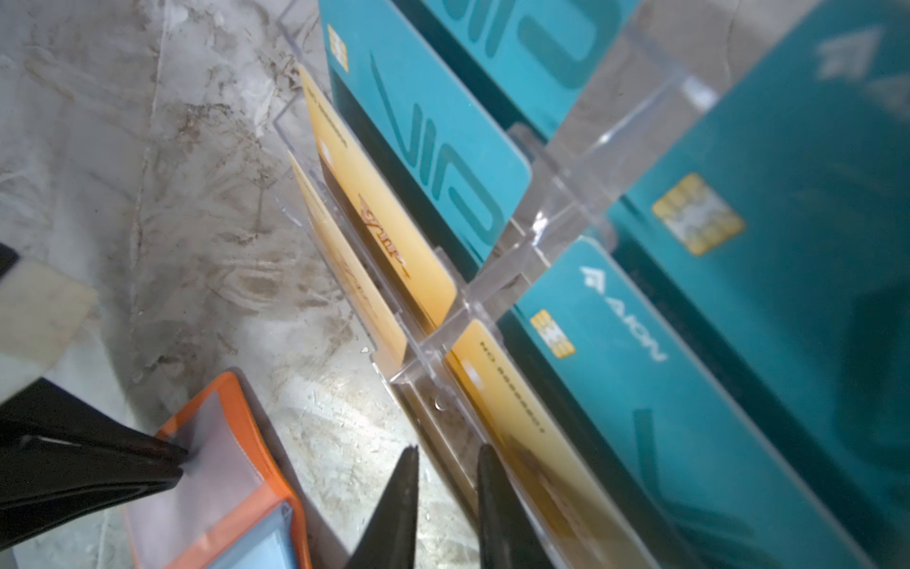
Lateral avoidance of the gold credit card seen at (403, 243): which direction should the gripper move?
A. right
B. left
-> A
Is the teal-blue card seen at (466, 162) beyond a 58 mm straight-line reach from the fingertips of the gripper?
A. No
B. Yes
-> B
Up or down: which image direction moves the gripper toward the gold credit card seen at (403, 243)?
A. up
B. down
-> A
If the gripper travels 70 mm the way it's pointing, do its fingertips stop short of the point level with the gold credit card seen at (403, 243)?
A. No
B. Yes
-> A
